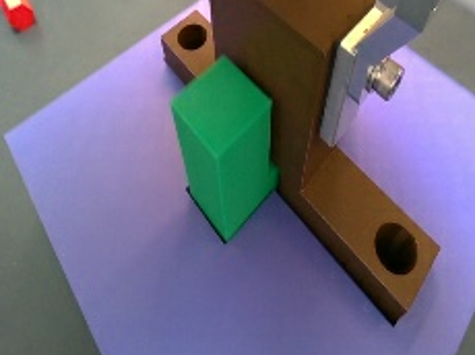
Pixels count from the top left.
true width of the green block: 38 millimetres
